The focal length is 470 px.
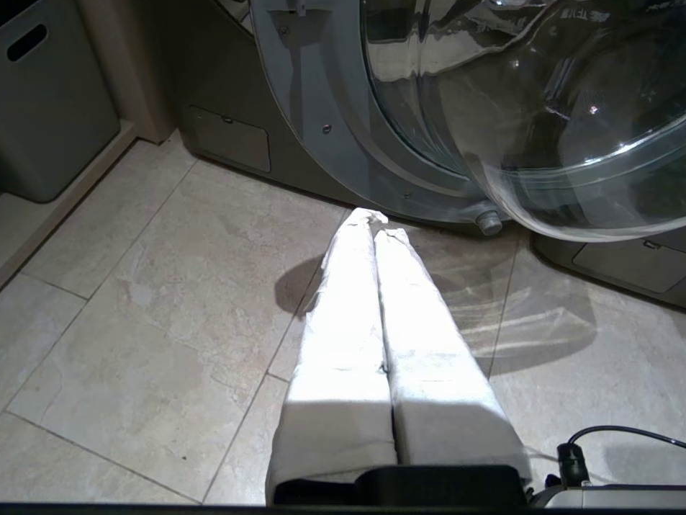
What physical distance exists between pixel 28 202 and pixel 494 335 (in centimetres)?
85.5

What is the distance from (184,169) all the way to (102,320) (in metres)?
0.350

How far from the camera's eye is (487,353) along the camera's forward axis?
0.784 m

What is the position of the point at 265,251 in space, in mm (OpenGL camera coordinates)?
(-143, 11, -861)

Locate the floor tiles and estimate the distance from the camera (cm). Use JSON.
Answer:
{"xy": [156, 322], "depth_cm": 77.1}

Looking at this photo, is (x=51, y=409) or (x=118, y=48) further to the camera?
(x=118, y=48)

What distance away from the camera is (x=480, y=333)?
80.1 centimetres

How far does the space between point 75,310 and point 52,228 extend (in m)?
0.174

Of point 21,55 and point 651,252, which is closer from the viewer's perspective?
point 21,55

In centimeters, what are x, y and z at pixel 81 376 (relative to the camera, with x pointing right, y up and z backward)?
(-40.7, -18.5, -71.3)

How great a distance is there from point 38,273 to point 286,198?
1.526ft

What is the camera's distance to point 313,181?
0.886 meters

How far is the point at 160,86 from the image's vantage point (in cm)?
88.1

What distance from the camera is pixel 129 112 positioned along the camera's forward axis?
0.908 m

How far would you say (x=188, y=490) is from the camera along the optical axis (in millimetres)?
638

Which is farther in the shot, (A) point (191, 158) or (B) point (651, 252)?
(A) point (191, 158)

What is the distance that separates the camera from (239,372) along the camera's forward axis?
28.93 inches

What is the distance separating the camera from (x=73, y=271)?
31.97 inches
